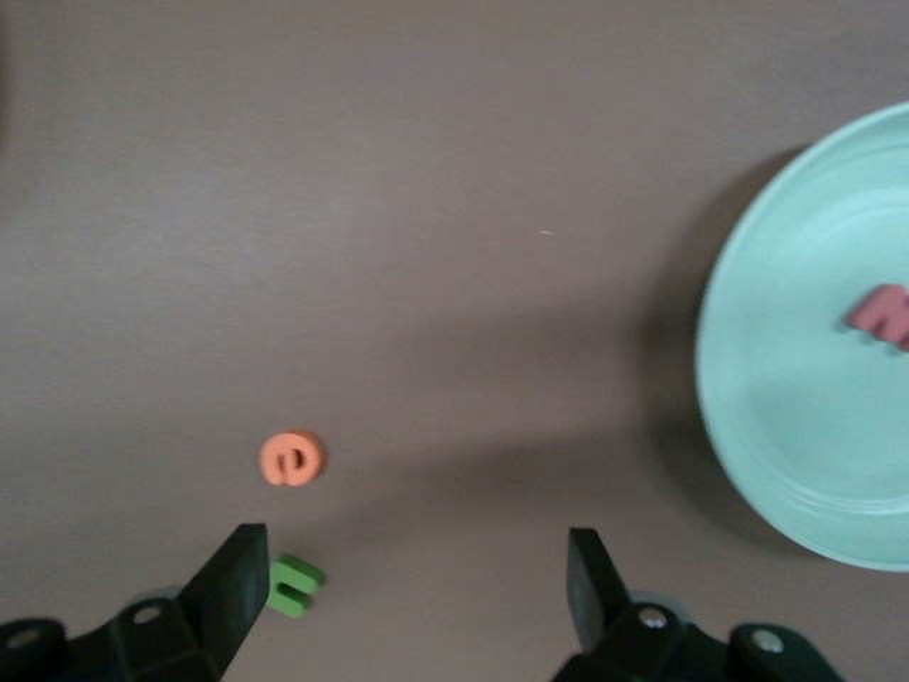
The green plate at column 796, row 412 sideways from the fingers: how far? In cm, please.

Right 16.6 cm

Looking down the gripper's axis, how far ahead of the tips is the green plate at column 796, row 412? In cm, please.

Roughly 8.6 cm

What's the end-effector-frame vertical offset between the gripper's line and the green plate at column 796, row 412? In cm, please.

Up 1.8 cm

